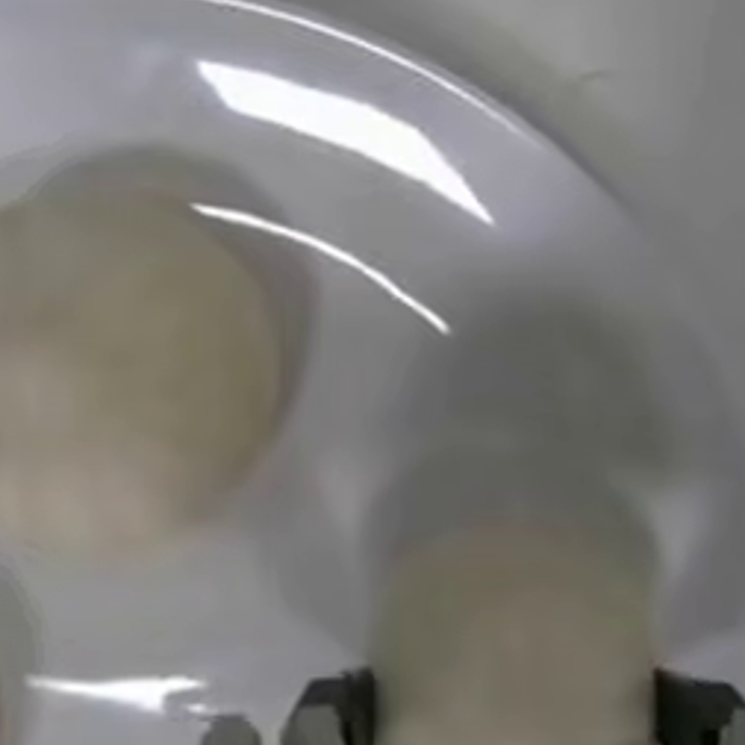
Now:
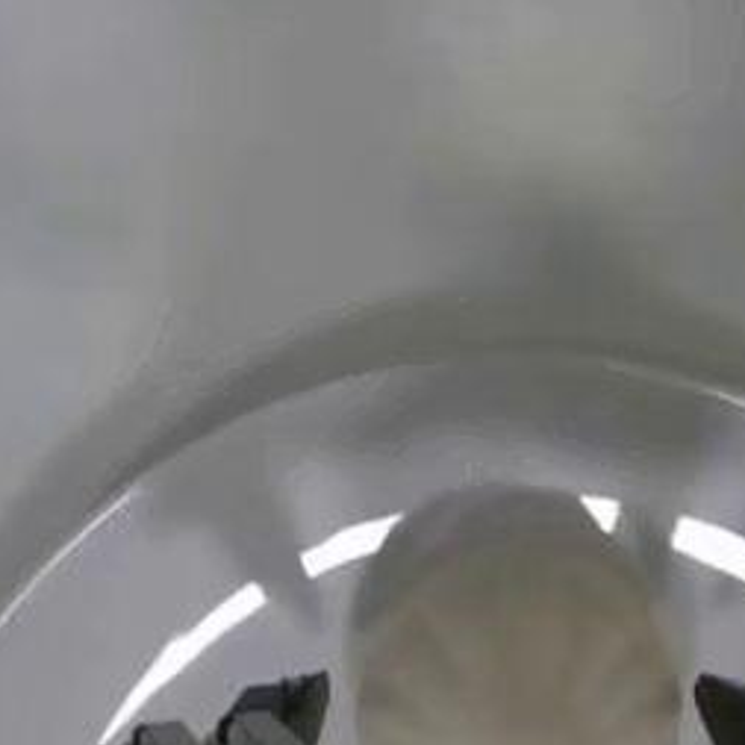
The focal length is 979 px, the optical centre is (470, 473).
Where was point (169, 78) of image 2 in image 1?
out of view
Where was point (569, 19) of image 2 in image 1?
out of view
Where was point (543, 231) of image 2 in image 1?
out of view
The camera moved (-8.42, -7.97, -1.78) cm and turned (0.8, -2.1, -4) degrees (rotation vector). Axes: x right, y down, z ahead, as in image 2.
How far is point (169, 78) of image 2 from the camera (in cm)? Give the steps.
In image 1: out of view, so can't triangulate
Depth by eye ≈ 25.0 cm
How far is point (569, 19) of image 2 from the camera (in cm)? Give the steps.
In image 1: out of view, so can't triangulate
Depth by eye ≈ 25.8 cm
